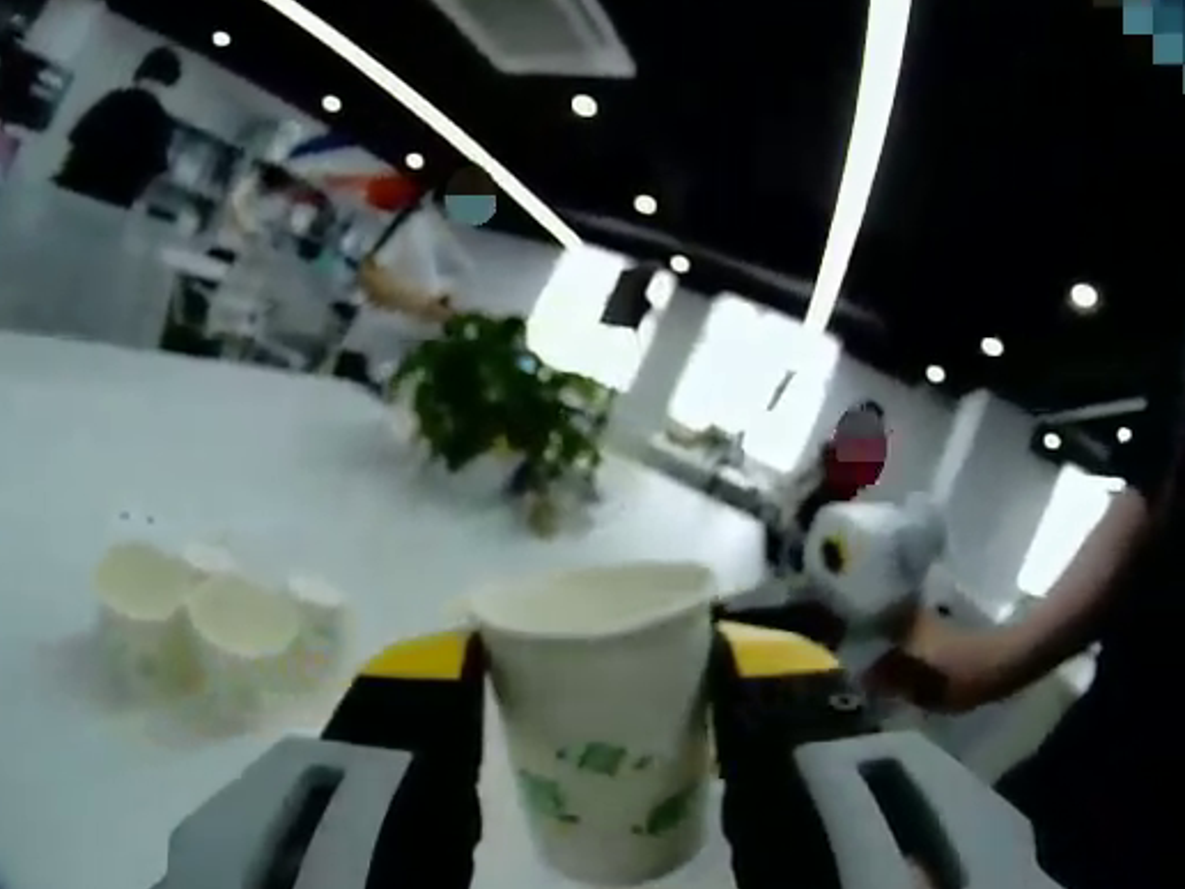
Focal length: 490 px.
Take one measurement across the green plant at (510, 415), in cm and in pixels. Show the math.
Actual size ≈ 34.1 cm
Opposite edges: (423, 343), (579, 472)
Size in pixels = √((579 − 423)² + (472 − 343)²) = 202 px
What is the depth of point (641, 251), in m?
5.245
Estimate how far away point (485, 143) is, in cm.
429.2
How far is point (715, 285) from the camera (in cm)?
527.6
